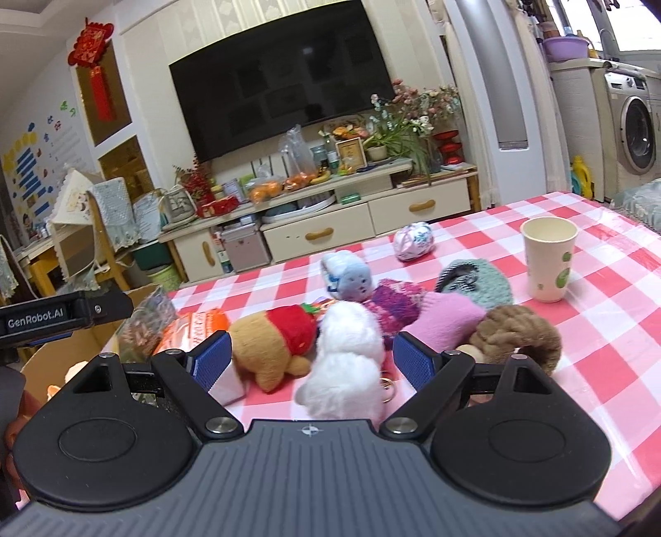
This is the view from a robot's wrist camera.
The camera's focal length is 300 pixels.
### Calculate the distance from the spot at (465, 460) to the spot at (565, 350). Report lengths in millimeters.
264mm.

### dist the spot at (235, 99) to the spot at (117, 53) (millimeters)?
1020mm.

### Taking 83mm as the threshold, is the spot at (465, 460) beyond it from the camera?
No.

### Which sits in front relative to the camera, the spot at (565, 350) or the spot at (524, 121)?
The spot at (565, 350).

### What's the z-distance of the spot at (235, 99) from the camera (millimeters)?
1455mm.

